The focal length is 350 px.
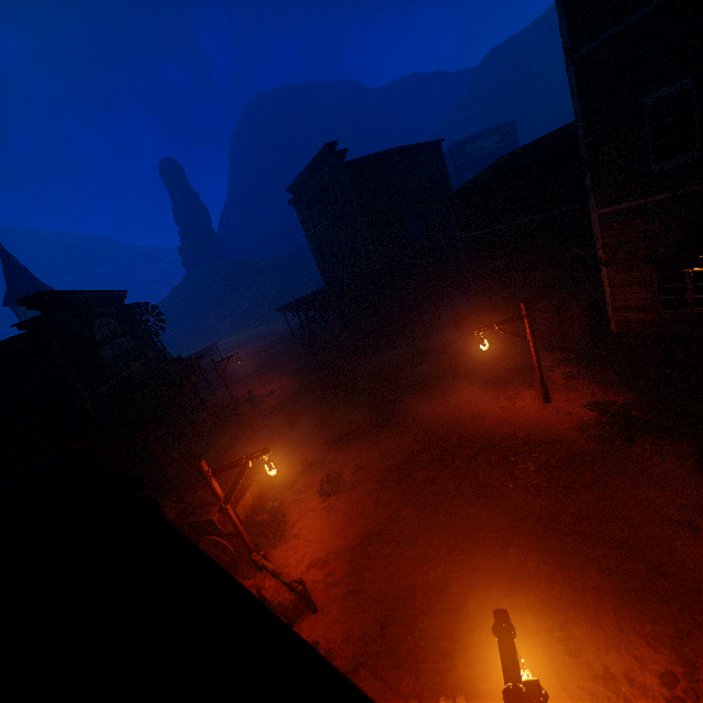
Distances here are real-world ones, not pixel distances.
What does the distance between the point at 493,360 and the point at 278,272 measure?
56.8 m

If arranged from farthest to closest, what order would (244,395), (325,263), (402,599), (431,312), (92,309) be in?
1. (325,263)
2. (431,312)
3. (244,395)
4. (92,309)
5. (402,599)

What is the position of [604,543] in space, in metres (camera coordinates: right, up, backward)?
(4.74, -3.59, -6.58)

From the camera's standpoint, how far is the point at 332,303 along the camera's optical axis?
22.7 meters

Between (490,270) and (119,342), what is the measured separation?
18857 mm

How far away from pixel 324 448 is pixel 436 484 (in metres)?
5.21

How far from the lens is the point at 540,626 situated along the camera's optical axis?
5.72 metres

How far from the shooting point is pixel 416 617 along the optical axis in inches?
258

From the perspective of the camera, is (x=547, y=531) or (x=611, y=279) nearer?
(x=547, y=531)

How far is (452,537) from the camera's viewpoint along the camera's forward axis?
25.8 feet

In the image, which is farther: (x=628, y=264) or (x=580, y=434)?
(x=628, y=264)

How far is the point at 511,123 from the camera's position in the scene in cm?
4975

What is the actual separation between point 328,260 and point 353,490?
73.5 ft

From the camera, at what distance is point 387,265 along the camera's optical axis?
23.8 metres

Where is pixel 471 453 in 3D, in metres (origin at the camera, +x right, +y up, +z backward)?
(3.51, -2.97, -10.27)

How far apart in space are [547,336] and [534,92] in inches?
3183

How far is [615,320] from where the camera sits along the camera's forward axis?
1116cm

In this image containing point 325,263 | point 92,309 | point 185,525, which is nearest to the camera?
point 185,525

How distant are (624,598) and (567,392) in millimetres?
6697

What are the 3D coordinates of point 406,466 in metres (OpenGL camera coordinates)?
(1.70, -3.52, -10.78)

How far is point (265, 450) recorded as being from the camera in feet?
26.9

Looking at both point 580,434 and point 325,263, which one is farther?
point 325,263

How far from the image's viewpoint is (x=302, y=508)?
35.1ft
